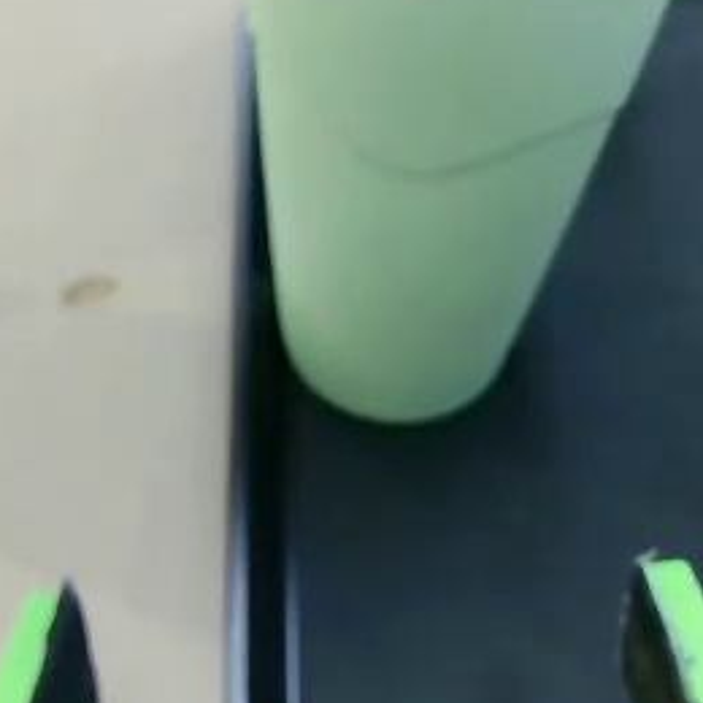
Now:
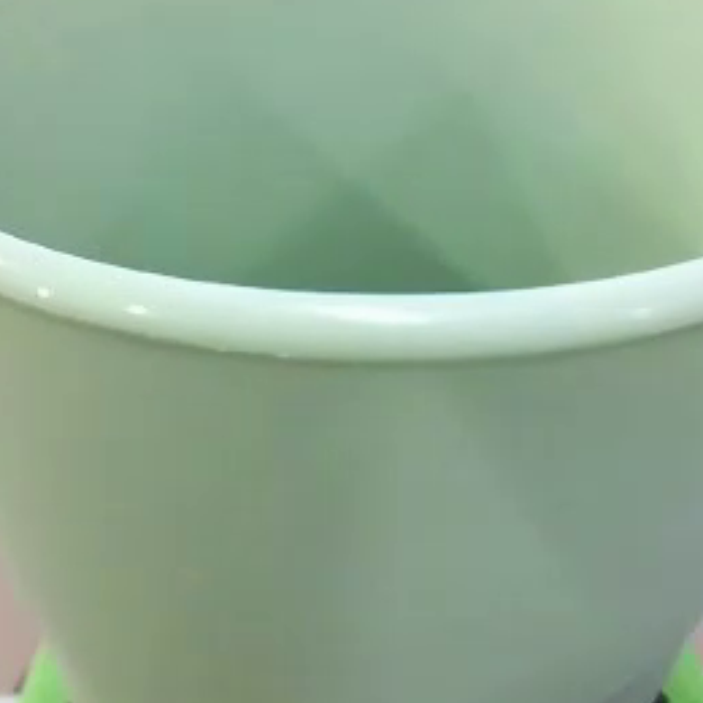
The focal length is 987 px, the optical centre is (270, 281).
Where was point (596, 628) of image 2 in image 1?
on the gripper
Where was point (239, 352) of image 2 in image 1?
moved
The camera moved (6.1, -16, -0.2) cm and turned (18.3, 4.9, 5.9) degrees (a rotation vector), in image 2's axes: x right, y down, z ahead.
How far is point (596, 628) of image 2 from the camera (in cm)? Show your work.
Same point in image 1: it moves with the camera, so can't triangulate
Depth by eye ≈ 6.6 cm
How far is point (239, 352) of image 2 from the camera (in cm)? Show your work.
Same point in image 1: it moved, so can't triangulate
Depth by eye ≈ 4.9 cm
